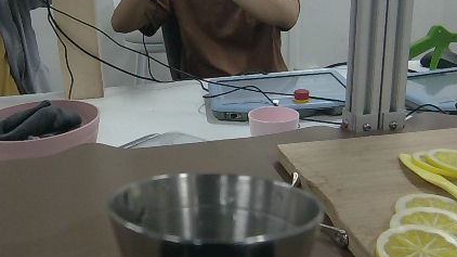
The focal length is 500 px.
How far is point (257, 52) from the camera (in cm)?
165.0
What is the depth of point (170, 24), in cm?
168.8
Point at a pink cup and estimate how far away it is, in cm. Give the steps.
Position in the image: (266, 119)
Edges: (249, 120), (298, 120)
Apparent size = 298 - 249 = 49 px
True size ≈ 7.0 cm
Depth = focal length · true size / apparent size = 500 · 7.0 / 49 = 71.4 cm
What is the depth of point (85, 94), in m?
1.20
